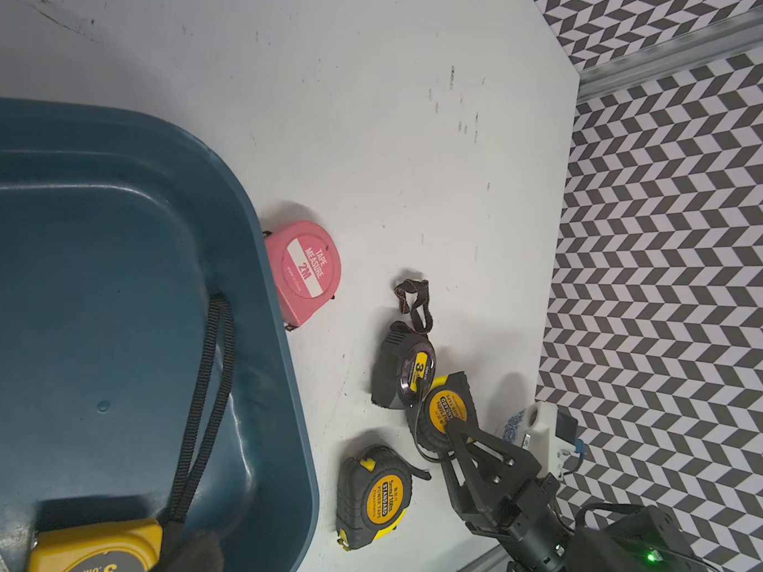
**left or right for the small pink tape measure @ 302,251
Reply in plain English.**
In this image, the small pink tape measure @ 302,251 sits on the gripper's left.

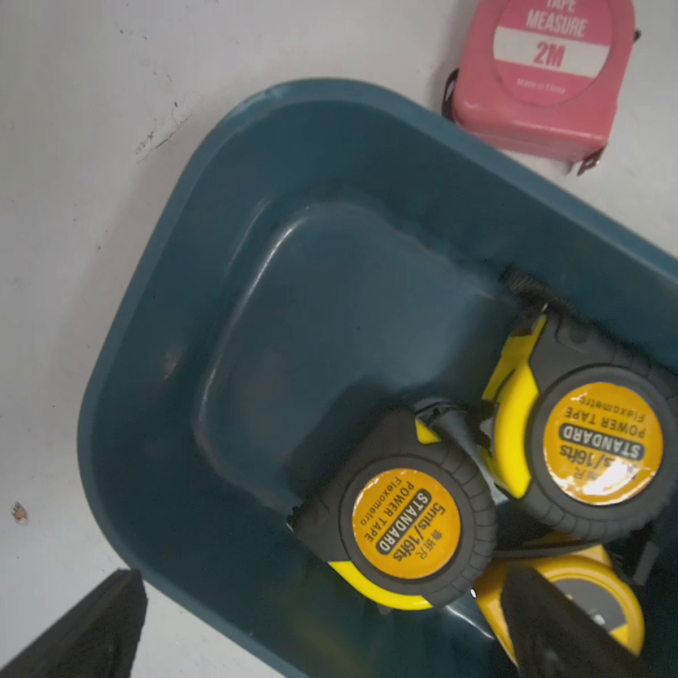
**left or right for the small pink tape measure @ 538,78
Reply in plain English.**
In this image, the small pink tape measure @ 538,78 sits on the gripper's right.

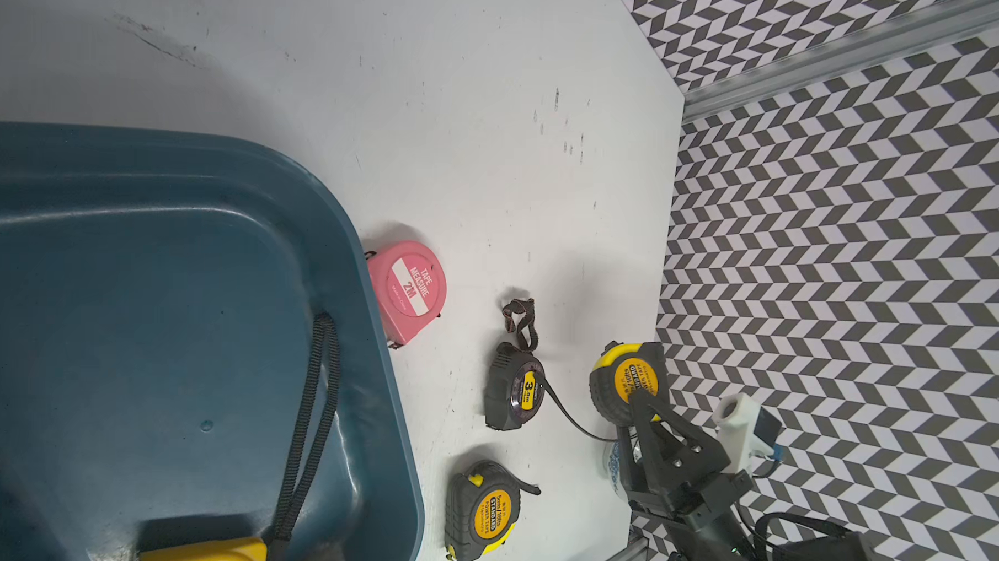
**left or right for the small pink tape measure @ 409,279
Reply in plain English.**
In this image, the small pink tape measure @ 409,279 sits on the gripper's left.

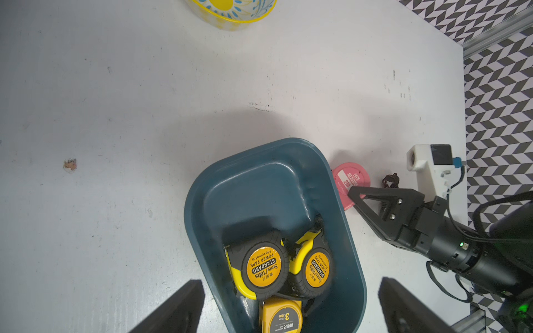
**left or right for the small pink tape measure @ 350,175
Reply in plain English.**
In this image, the small pink tape measure @ 350,175 sits on the gripper's right.

